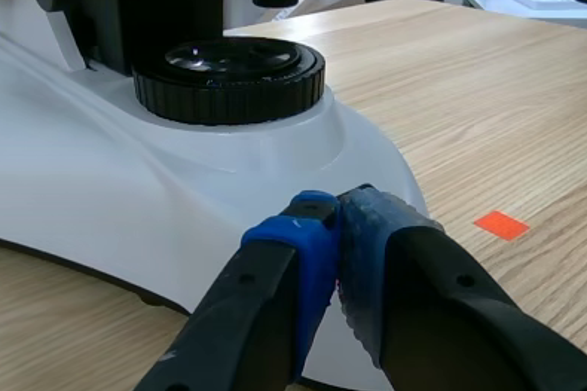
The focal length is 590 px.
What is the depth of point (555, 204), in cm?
28.8
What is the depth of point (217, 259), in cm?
16.8
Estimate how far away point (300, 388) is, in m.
0.186
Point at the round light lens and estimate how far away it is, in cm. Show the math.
Pixel: (228, 79)
Edge pixels: (134, 85), (324, 77)
Size in pixels = √((324 - 134)² + (85 - 77)²) = 190 px
Actual size ≈ 6.1 cm
Depth = focal length × actual size / size in pixels = 590 × 6.1 / 190 = 18.9 cm
